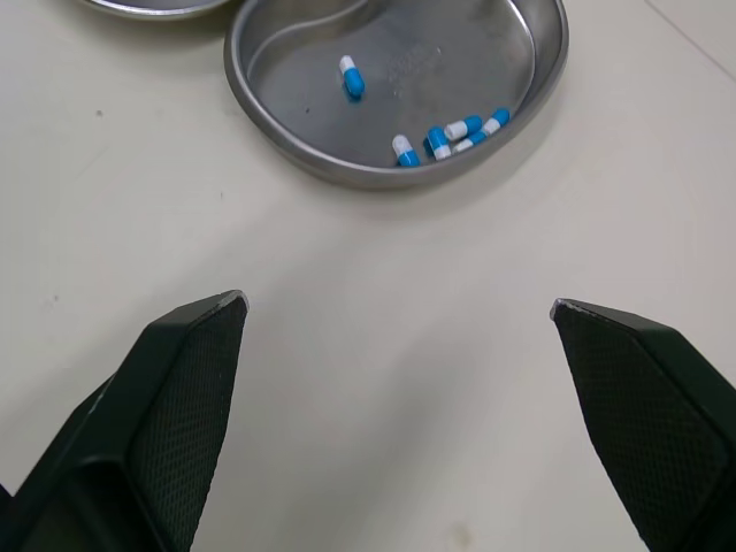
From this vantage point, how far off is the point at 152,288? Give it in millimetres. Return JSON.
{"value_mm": 165}
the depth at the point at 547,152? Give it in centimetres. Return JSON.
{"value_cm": 21.8}
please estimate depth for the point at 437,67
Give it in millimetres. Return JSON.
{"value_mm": 223}
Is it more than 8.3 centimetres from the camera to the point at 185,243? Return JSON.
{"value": true}
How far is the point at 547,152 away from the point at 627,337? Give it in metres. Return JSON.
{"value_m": 0.167}
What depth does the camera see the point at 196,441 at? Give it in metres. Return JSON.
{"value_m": 0.071}
